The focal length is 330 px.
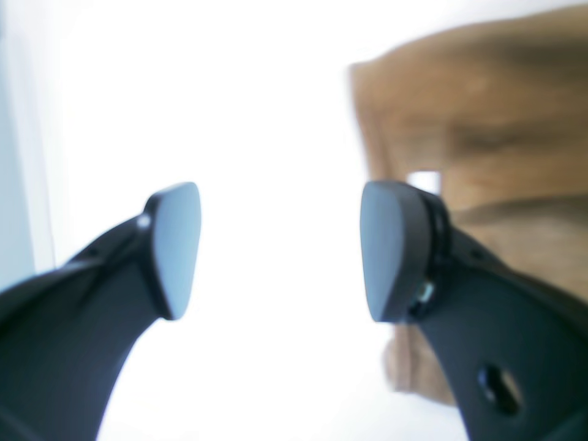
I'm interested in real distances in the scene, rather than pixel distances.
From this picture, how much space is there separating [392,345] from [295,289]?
0.226 ft

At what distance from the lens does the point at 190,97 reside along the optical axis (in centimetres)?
24.6

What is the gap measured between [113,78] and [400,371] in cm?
32.8

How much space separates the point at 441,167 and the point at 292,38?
0.111 metres

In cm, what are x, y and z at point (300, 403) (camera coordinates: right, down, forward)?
(0.4, 13.2, 23.9)

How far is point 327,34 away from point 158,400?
37.6cm

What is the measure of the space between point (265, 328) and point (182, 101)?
0.182 metres

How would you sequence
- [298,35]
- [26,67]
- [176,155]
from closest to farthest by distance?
[298,35] → [176,155] → [26,67]

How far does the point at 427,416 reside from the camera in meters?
0.189

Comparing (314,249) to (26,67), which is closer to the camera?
(314,249)

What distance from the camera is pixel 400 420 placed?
0.650ft

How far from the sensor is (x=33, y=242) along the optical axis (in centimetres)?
46.5

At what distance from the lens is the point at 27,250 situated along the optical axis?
46.5cm

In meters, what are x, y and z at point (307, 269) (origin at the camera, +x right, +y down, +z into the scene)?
(0.008, 0.032, 0.216)

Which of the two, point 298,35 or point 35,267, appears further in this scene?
point 35,267

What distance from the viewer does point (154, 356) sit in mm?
340

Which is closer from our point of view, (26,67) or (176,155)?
(176,155)

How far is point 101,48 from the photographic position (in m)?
0.296

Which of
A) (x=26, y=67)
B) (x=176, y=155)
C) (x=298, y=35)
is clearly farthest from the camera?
(x=26, y=67)

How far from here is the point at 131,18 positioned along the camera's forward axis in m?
0.268

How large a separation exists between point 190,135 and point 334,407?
0.726ft

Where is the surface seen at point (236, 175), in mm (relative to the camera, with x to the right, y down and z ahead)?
(-41, -32, 235)

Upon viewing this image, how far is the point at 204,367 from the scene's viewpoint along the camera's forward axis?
295 millimetres
